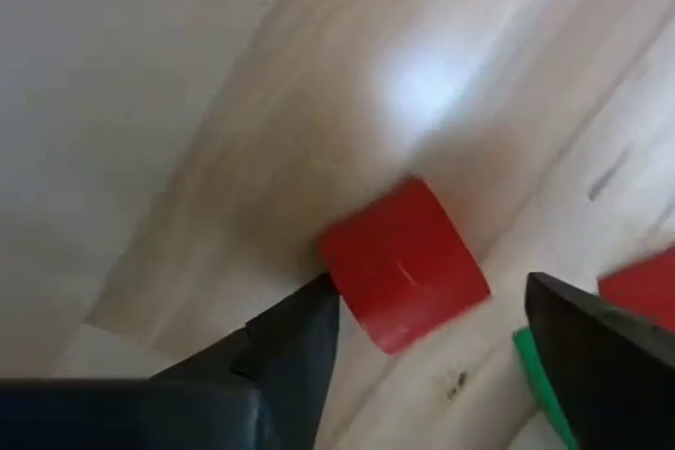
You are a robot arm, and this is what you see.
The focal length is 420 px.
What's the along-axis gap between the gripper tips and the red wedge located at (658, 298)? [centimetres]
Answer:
Looks like 1.1 centimetres.
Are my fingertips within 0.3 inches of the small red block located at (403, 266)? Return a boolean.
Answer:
False
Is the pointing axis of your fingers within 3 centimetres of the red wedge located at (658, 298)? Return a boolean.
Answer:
False
